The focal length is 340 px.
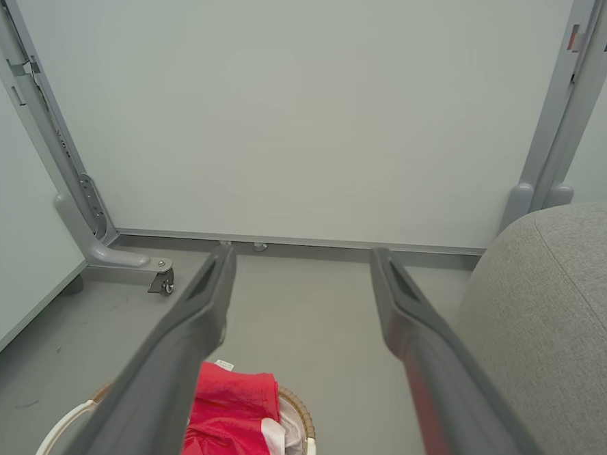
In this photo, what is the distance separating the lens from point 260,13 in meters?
0.543

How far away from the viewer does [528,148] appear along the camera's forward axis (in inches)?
23.43

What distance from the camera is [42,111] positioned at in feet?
2.125

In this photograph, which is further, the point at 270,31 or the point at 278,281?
the point at 278,281

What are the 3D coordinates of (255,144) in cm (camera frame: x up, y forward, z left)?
(16.8, 67.4, 9.6)

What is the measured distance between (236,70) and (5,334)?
647mm

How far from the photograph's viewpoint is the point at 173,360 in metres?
0.068

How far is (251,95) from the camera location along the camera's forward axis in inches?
24.41

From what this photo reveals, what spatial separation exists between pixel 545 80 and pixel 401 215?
12.91 inches

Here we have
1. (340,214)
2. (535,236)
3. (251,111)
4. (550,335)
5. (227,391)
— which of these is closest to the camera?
(550,335)

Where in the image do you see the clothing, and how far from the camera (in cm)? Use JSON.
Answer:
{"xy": [233, 420], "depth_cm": 39.5}

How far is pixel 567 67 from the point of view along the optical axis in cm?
52.2

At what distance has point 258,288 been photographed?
2.514ft

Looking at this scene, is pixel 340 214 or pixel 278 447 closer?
pixel 278 447

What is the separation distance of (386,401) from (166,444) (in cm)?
56.1

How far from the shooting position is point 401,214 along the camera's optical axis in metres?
0.710

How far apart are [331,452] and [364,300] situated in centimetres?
30.3

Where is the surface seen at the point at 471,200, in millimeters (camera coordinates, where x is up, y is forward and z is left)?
(53, 667, -331)
